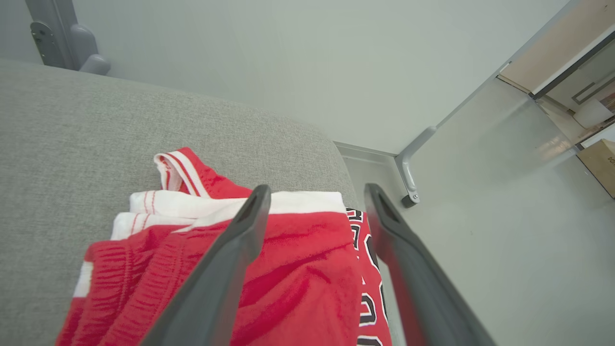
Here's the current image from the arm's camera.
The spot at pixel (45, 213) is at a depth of 15.3 cm.
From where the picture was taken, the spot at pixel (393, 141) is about 78.4 cm away.
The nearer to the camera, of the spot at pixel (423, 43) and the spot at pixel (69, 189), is the spot at pixel (69, 189).
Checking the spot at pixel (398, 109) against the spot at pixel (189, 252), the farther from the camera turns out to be the spot at pixel (398, 109).
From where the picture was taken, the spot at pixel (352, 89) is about 59.4 cm away.
